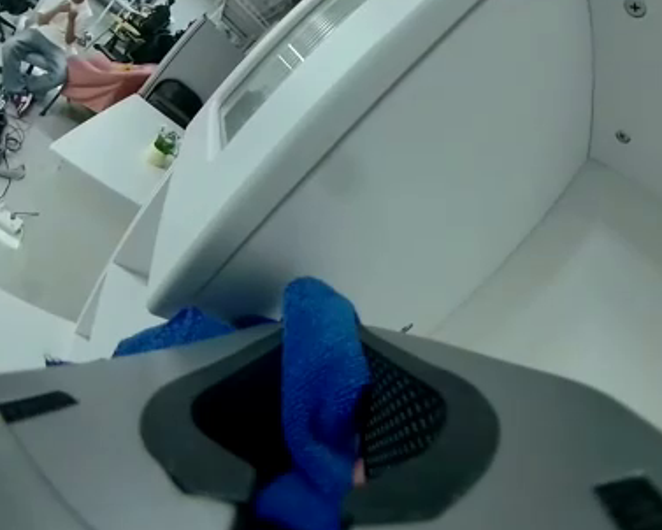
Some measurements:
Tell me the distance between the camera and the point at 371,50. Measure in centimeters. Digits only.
7.1
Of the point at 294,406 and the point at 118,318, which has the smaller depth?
point at 294,406
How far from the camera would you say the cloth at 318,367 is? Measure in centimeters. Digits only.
9.2
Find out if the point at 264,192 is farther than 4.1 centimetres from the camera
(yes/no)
Yes.
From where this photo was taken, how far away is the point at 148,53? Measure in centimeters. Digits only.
167.7
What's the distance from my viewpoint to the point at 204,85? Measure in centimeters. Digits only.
165.0
